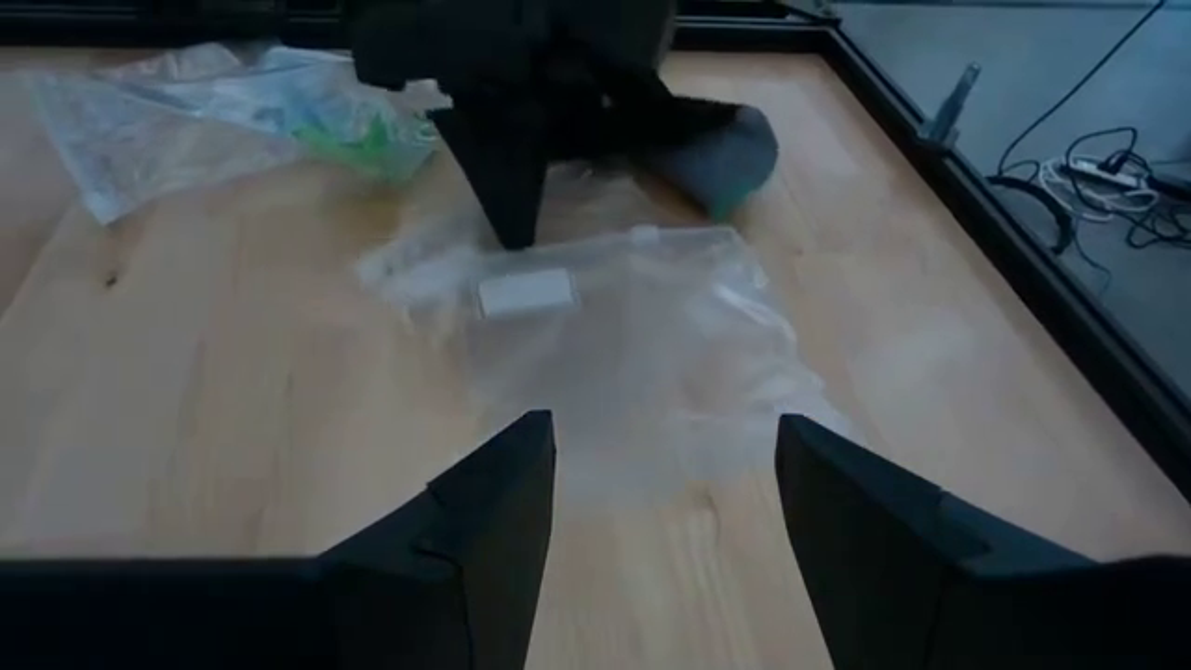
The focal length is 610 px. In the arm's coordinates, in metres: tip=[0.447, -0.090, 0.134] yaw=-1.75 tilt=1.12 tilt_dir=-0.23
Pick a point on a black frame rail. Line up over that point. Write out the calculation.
Black frame rail: pixel (1143, 397)
Spot straight below the gripper: (596, 659)
Gap right in the picture ≈ 0.257 m
Gap up in the picture ≈ 0.113 m
Picture right, in the arm's axes = (cos(yaw), sin(yaw)) = (cos(-1.75), sin(-1.75)) = (-0.178, -0.984)
Picture up, in the arm's axes = (-sin(yaw), cos(yaw)) = (0.984, -0.178)
Move = gap right * picture right + gap up * picture up = 0.257 * (-0.178, -0.984) + 0.113 * (0.984, -0.178) = (0.065, -0.273) m
New position = tip + move = (0.447, -0.090) + (0.065, -0.273) = (0.512, -0.363) m
Distance to move = sqrt(0.065^2 + (-0.273)^2) = 0.281 m
Lined up before the move (within 0.02 m)? 0.281 >= 0.02, so no
